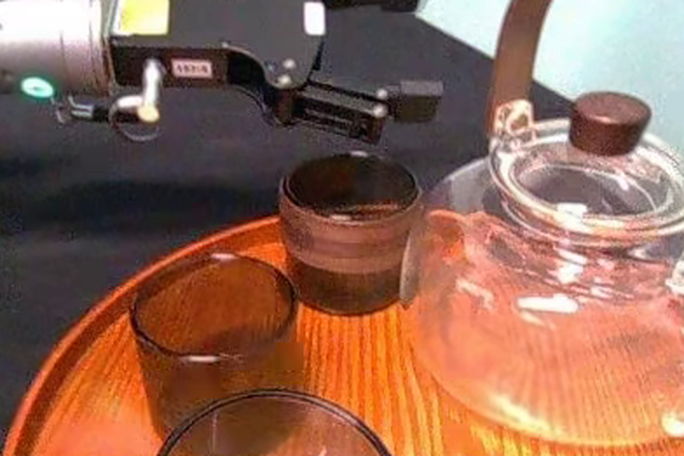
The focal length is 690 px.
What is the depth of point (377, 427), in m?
0.290
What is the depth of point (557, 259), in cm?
24.7
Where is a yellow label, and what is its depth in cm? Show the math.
Location: (145, 14)
Edge pixels: (119, 13), (168, 13)
Size in the image = 168 - 119 = 49 px
Actual size ~ 2.2 cm
Distance = focal length * actual size / size in the image = 690 * 2.2 / 49 = 31.0 cm
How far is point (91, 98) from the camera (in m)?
0.366
